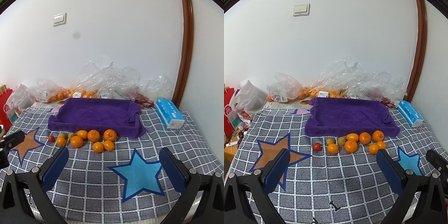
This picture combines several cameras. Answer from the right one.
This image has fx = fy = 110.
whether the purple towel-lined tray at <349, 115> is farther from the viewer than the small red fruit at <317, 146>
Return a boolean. true
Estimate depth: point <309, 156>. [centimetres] Point <309, 156> lies at roughly 27.7 cm from the camera.
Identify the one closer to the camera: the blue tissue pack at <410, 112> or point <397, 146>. Measured from the camera, the closer of the blue tissue pack at <410, 112> and point <397, 146> is point <397, 146>.
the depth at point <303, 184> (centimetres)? The distance from the camera to point <303, 184> is 20.7 cm.
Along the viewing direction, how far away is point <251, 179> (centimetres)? Relative to the camera, point <251, 179> sits at a depth of 4.7 cm.
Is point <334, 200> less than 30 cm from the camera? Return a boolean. true
